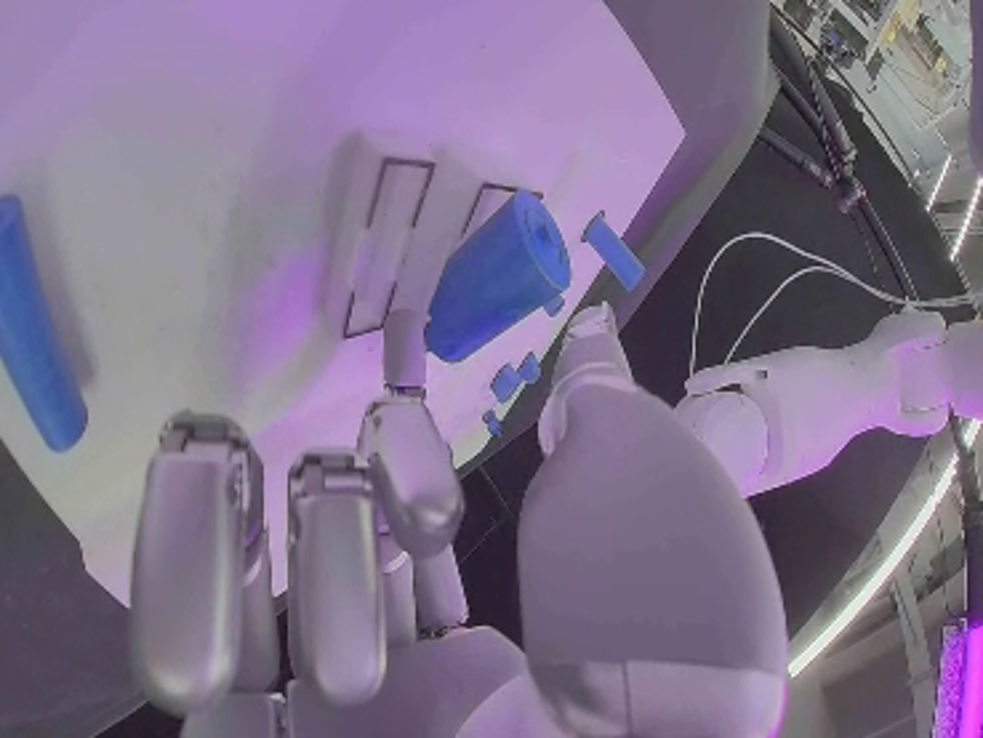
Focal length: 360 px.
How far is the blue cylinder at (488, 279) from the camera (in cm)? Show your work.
Actual size ≈ 2.9 cm
Opposite edges: (460, 251), (524, 315)
Size in the image = √((524 - 460)² + (315 - 251)²) = 91 px
Depth = focal length × actual size / size in the image = 360 × 2.9 / 91 = 11.5 cm
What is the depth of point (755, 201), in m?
0.507
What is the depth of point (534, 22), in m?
0.089
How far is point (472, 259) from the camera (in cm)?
11.9
